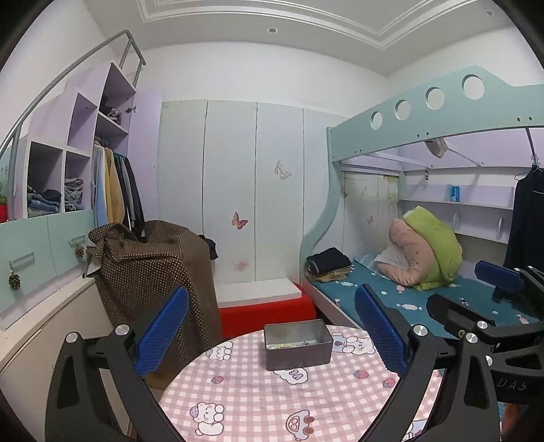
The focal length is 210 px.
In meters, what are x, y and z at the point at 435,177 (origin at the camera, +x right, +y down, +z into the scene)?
(1.515, -0.469, 1.505)

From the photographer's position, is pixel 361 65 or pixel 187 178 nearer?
pixel 187 178

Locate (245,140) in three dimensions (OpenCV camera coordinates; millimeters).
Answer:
(-219, -671, 1518)

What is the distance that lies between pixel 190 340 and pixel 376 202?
74.92 inches

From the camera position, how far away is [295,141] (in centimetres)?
161.9

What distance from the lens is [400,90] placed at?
1692 mm

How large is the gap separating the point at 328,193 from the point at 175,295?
1.744 meters

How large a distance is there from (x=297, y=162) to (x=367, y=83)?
136.8cm

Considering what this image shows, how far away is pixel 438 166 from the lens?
56.71 inches

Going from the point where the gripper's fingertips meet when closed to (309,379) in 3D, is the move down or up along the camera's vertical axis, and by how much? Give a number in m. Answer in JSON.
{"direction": "down", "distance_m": 0.277}

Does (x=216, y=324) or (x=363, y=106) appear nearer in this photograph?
(x=216, y=324)

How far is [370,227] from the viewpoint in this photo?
6.210ft

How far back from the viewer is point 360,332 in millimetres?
487

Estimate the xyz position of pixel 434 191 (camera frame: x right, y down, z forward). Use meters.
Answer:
(1.475, -0.328, 1.496)

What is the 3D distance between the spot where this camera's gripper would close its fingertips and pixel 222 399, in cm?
34.4

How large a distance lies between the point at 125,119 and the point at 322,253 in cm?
190.0

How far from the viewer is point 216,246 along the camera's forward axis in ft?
5.140

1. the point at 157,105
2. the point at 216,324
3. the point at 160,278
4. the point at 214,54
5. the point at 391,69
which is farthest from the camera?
the point at 391,69

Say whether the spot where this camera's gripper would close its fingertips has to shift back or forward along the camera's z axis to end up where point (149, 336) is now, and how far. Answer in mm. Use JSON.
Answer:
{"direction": "back", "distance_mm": 62}

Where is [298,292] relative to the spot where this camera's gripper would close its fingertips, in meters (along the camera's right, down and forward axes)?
(0.175, 0.428, 1.312)

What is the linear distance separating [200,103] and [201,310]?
146.9 cm

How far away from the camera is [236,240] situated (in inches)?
63.09

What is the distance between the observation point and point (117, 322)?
28.90 inches

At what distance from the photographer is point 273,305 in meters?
1.362

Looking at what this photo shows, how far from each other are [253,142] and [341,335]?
144.8 centimetres

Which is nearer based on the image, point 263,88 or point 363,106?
point 263,88

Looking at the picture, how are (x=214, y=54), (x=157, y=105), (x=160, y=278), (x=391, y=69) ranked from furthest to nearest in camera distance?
(x=391, y=69) > (x=214, y=54) > (x=157, y=105) > (x=160, y=278)
